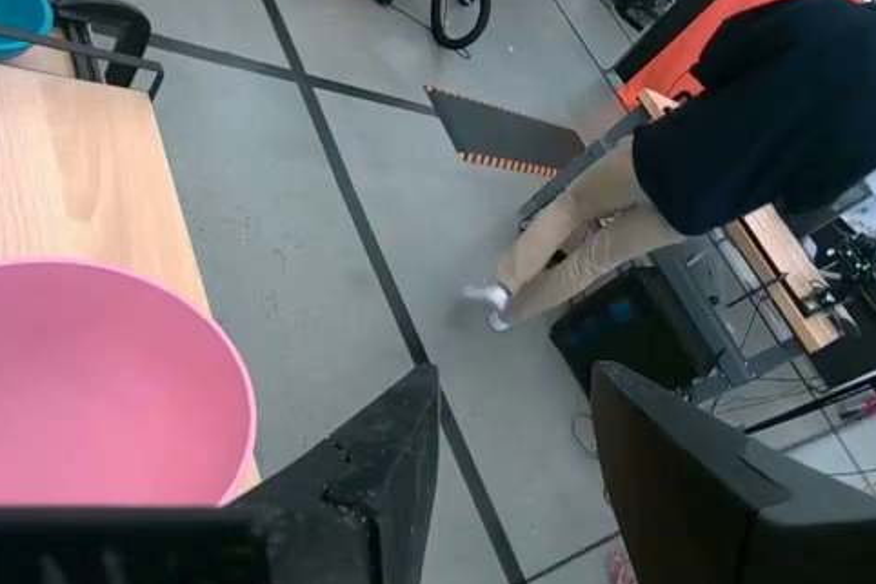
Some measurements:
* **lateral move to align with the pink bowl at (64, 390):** Left: 227 mm.
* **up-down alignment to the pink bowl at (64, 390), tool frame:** Down: 109 mm.
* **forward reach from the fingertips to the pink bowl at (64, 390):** 181 mm.
